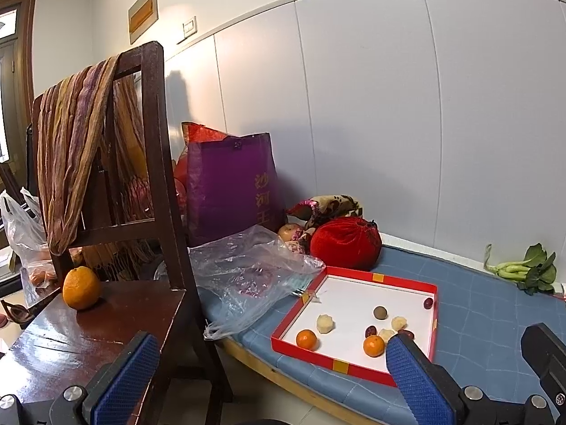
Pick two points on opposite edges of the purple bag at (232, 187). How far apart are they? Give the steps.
True span ≈ 23.3 cm
Edges: (186, 195), (277, 180)
Span in pixels = sqrt((277 - 186)^2 + (195 - 180)^2) = 92 px
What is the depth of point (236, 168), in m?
0.605
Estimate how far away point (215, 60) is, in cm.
85.4
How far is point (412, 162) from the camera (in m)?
0.603
